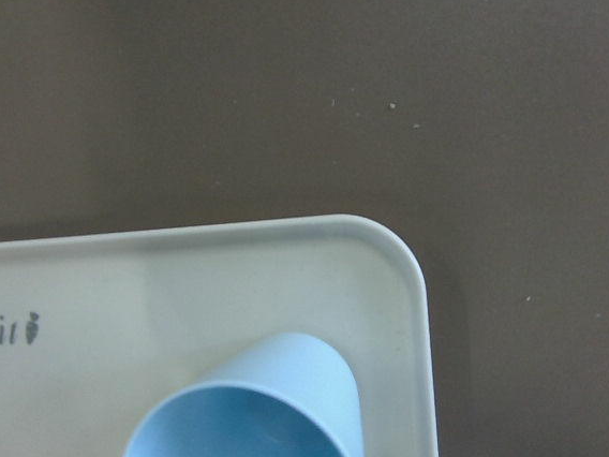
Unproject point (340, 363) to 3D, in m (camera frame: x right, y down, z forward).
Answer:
(0.016, 0.059, 0.217)

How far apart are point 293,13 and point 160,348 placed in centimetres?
16.6

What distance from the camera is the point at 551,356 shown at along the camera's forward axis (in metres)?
0.21

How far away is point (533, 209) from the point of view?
0.661 feet

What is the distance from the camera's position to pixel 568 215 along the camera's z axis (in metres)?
0.20

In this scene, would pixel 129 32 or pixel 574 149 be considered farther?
pixel 129 32

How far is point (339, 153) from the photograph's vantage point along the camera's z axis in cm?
21.5

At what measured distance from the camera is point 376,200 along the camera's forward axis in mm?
214

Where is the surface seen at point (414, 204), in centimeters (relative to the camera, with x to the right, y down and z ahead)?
(4.7, -1.0, 21.1)

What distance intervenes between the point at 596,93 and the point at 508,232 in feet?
0.21

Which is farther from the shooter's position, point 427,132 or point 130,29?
point 130,29

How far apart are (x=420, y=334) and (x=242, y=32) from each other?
152mm

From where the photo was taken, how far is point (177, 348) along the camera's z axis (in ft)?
0.78

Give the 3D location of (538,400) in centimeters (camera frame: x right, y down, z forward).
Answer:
(9.9, 7.3, 20.9)

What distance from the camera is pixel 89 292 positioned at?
9.61 inches

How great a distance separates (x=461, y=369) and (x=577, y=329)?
1.95 inches

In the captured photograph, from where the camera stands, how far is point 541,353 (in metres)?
0.21

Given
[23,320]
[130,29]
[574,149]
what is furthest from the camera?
[23,320]

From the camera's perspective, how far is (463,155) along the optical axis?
205 millimetres

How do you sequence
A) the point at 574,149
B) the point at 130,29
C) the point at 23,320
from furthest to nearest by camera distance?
1. the point at 23,320
2. the point at 130,29
3. the point at 574,149

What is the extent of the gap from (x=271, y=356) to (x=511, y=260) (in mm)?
107

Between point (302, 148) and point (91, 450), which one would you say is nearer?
point (302, 148)

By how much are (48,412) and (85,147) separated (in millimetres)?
137
